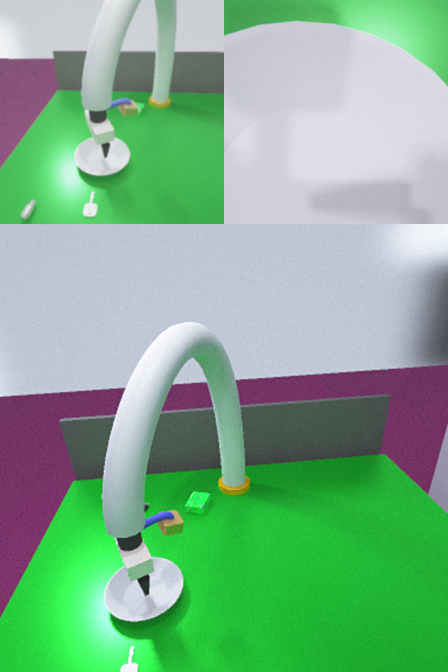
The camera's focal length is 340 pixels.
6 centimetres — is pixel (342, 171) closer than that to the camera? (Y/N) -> N
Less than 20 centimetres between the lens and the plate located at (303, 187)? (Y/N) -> Y
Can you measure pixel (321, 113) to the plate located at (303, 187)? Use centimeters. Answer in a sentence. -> I'd say 3.5 centimetres.
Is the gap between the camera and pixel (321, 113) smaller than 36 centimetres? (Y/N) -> Y
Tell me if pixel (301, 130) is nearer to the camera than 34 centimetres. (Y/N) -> Y
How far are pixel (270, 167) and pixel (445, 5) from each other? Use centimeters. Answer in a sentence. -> My estimate is 10.2 centimetres.
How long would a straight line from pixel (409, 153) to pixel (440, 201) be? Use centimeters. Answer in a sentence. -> I'd say 2.4 centimetres.
